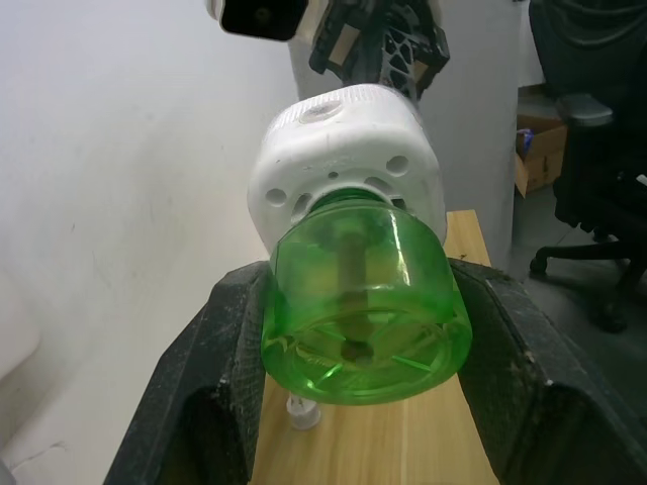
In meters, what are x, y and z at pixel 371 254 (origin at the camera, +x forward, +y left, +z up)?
(0.077, -0.009, -0.003)

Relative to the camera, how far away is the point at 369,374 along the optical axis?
0.278 ft

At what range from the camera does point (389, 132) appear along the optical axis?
3.76 inches

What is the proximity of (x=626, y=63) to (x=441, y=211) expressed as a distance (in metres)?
1.039

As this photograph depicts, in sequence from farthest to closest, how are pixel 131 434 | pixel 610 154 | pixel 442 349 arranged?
pixel 610 154, pixel 442 349, pixel 131 434

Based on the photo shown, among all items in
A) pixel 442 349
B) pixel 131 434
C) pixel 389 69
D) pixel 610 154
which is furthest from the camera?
pixel 610 154

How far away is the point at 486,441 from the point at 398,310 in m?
0.030

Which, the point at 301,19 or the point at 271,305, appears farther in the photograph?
the point at 301,19

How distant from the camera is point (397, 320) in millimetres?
73

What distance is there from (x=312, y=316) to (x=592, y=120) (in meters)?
0.963

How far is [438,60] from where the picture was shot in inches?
6.56

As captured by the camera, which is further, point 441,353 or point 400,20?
point 400,20

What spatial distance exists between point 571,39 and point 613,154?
0.884 ft

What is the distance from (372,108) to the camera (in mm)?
103

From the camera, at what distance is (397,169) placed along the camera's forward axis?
0.329ft

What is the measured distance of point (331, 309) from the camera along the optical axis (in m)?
0.072

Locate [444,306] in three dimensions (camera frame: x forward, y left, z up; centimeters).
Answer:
(7.2, -2.2, -1.2)

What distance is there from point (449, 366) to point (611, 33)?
108.2 cm

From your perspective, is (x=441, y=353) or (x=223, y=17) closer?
(x=441, y=353)

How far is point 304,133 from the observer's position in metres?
0.100

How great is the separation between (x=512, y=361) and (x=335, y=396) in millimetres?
39

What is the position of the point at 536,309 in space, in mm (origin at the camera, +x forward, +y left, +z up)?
(68, -36, -12)

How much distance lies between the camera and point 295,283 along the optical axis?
8.0 cm
